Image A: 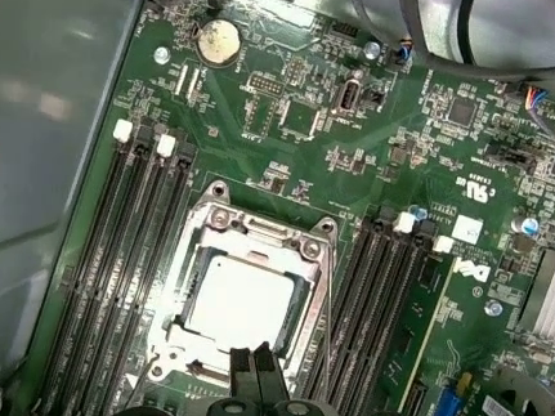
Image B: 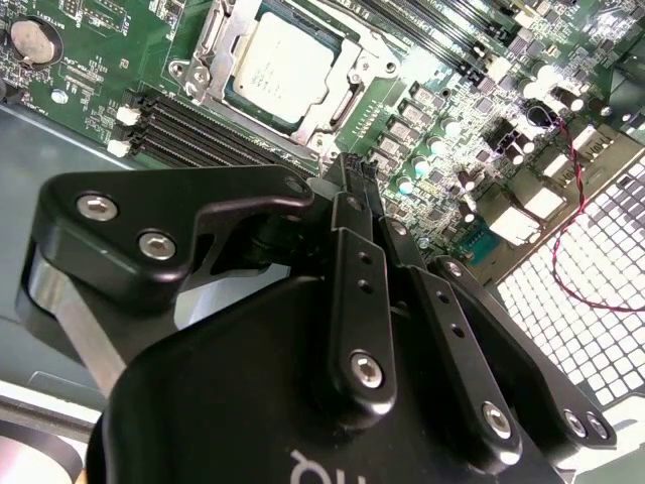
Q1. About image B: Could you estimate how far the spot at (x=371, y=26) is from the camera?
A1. 19.0 cm

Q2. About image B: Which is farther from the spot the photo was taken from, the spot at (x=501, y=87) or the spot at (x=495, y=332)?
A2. The spot at (x=501, y=87)

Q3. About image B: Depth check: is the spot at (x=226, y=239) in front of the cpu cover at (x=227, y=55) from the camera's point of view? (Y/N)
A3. Y

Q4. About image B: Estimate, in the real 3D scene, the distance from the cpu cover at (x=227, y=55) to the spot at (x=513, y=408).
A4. 18.8 cm

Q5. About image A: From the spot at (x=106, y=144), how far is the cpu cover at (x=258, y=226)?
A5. 8.2 cm

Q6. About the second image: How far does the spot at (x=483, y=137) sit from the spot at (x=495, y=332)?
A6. 14.6 cm

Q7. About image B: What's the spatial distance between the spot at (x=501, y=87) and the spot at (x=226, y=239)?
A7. 17.5 cm

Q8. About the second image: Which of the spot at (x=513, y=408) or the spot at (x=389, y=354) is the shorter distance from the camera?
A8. The spot at (x=389, y=354)

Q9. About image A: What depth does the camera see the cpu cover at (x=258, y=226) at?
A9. 24.3 cm

